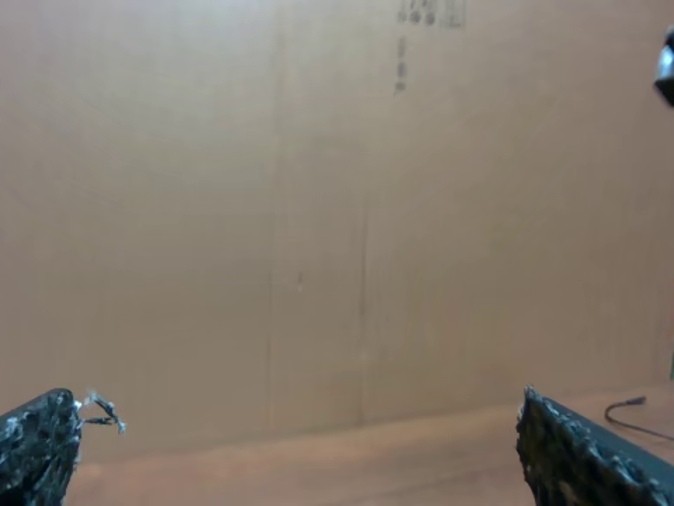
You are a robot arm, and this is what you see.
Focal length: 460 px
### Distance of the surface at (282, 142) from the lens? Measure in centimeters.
About 63.7 centimeters from the camera.

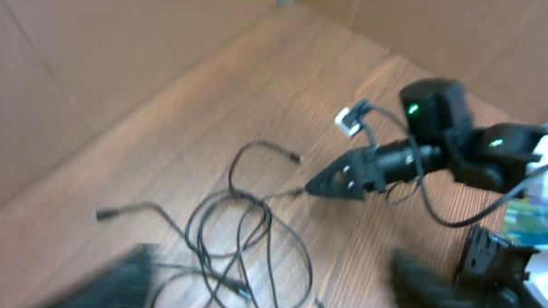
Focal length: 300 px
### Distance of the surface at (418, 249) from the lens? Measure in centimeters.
About 58.7 centimeters from the camera.

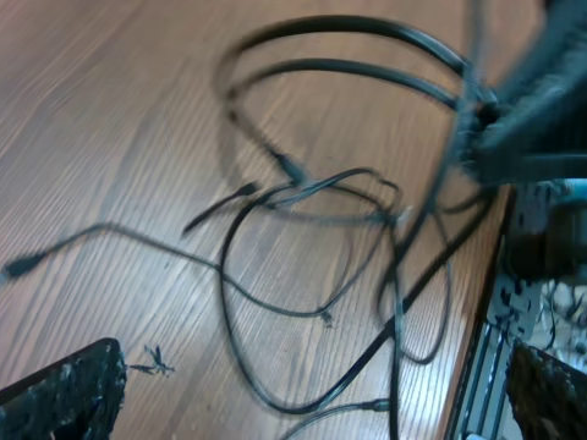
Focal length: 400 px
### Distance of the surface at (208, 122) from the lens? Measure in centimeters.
About 50.7 centimeters from the camera.

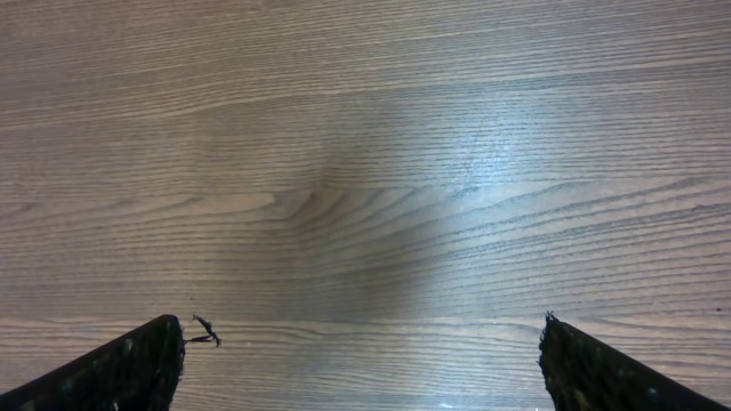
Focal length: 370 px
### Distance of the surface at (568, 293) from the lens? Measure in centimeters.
About 32.5 centimeters from the camera.

